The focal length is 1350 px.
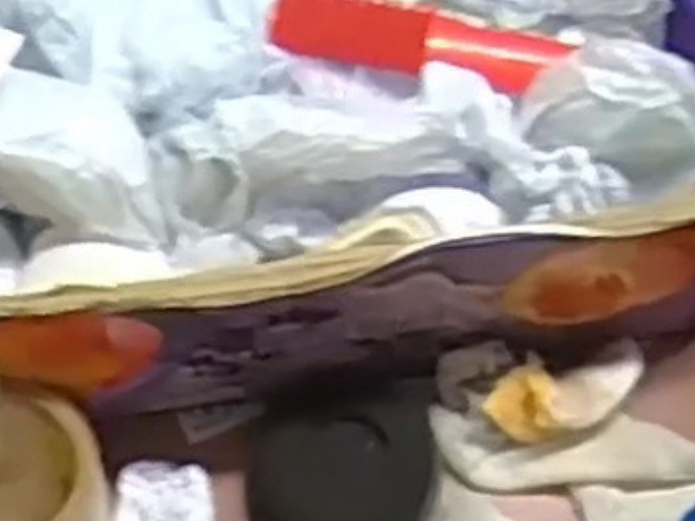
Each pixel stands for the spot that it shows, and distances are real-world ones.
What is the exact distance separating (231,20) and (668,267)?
0.808 ft

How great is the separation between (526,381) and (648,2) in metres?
0.195

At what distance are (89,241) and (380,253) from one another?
14.5cm

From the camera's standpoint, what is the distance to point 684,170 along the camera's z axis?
0.627 m

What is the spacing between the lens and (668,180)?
0.633 meters

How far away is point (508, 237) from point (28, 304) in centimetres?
21.2

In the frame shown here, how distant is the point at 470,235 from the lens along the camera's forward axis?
60.4 centimetres

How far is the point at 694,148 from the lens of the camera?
2.035ft

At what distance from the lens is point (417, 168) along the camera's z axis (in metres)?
0.649

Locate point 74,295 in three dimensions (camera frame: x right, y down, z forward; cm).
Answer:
(-11.7, 1.5, 57.0)

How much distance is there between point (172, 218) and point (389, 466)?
0.157 meters

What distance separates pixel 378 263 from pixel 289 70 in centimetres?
13.0

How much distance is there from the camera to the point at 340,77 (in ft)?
2.191

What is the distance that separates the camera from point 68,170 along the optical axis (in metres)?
0.601

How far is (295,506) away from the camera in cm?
65.4

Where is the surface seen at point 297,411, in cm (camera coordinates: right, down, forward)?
(-2.5, 7.3, 66.2)

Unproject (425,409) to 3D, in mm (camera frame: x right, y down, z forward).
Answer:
(38, 72, 668)

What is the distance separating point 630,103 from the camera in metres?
0.627
